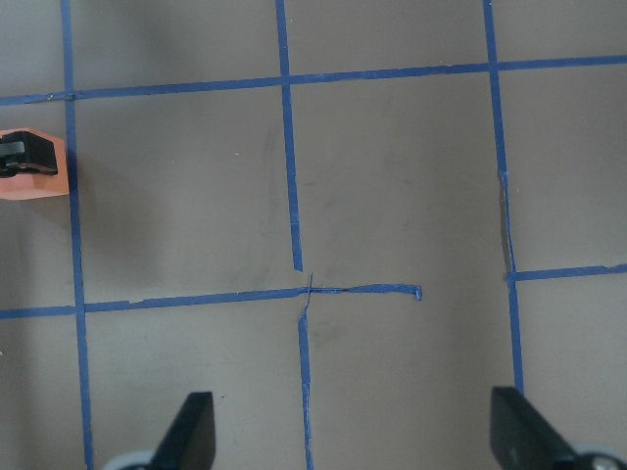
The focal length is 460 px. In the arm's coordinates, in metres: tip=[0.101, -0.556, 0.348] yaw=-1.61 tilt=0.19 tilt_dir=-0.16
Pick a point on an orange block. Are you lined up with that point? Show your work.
Orange block: pixel (23, 186)
Going straight down, the gripper lands at: (322, 315)
Error right in the picture: about -0.290 m
Error up in the picture: about 0.135 m
Picture right, in the arm's axes = (cos(yaw), sin(yaw)) = (cos(-1.61), sin(-1.61)) = (-0.039, -0.999)
Picture up, in the arm's axes = (-sin(yaw), cos(yaw)) = (0.999, -0.039)
Move = error right * picture right + error up * picture up = -0.290 * (-0.039, -0.999) + 0.135 * (0.999, -0.039) = (0.146, 0.284) m
Goal = tip + move = (0.101, -0.556) + (0.146, 0.284) = (0.247, -0.272) m
Length of the move = sqrt(0.146^2 + 0.284^2) = 0.319 m
Lined up (within 0.02 m)? 0.319 >= 0.02, so no
